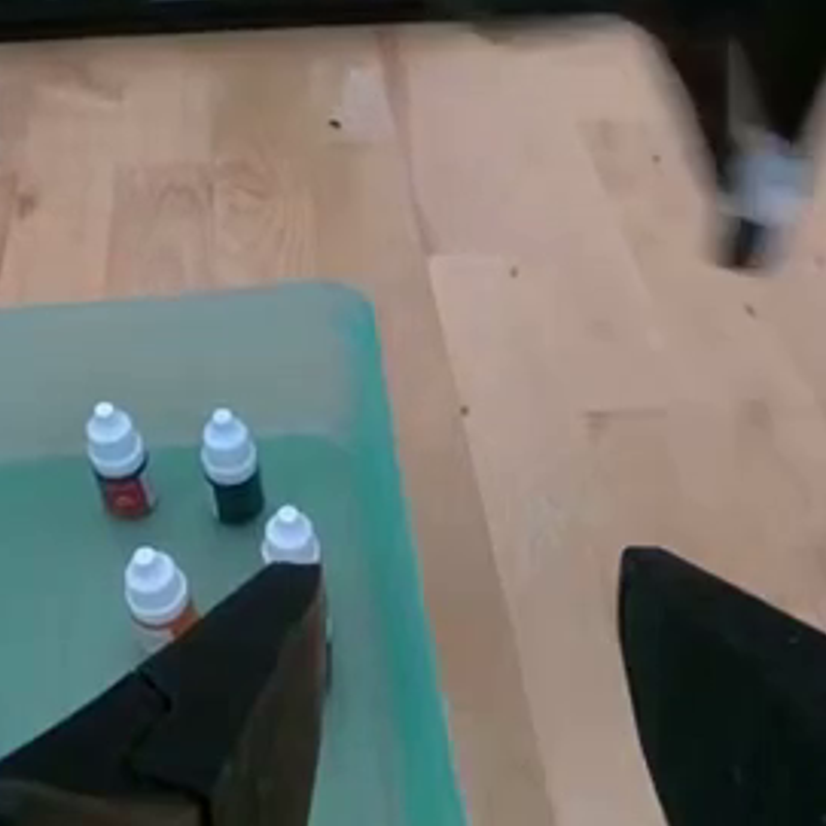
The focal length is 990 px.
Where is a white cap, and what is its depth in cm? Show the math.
Location: (153, 580)
Opposite edges: (156, 550), (156, 626)
Apparent size = 626 - 550 = 76 px
Physical size ≈ 2.3 cm
Distance from the camera = focal length × physical size / apparent size = 990 × 2.3 / 76 = 30.0 cm
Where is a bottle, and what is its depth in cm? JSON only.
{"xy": [230, 455], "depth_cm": 32.3}
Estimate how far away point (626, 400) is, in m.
0.386
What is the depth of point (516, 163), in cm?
48.8
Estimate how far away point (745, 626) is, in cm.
8.2
